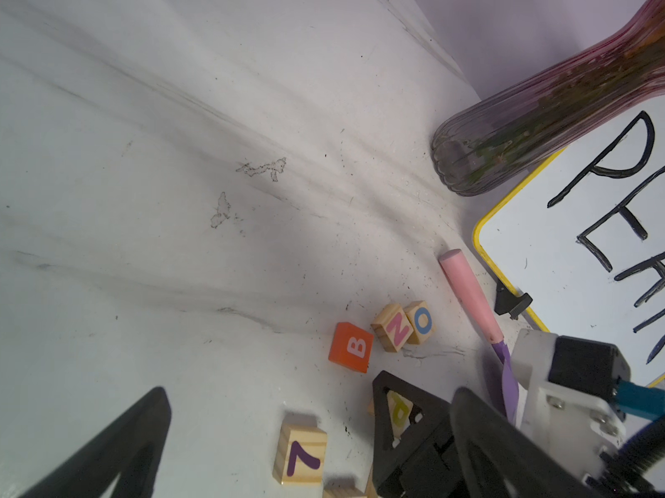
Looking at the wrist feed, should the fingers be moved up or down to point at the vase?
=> Up
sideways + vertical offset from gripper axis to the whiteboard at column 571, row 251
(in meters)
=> Right: 0.314 meters and down: 0.071 meters
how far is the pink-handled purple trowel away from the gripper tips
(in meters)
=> Around 0.269 meters
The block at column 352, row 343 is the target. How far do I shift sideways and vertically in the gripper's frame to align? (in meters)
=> Right: 0.031 meters and down: 0.078 meters
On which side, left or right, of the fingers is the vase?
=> Right
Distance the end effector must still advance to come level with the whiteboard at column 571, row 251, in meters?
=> Around 0.238 meters
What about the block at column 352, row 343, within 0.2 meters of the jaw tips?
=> Yes
